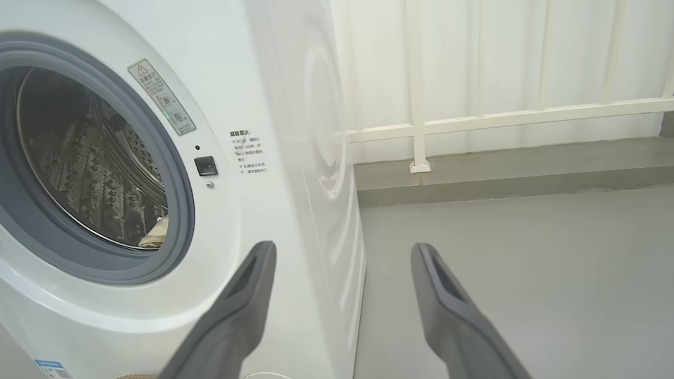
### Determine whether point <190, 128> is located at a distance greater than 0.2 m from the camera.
Yes

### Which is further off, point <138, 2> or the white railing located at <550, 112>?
The white railing located at <550, 112>

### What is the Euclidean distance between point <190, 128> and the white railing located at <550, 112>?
1.215 m

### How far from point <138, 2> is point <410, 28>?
1.008 m

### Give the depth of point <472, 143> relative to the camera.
1.395 m

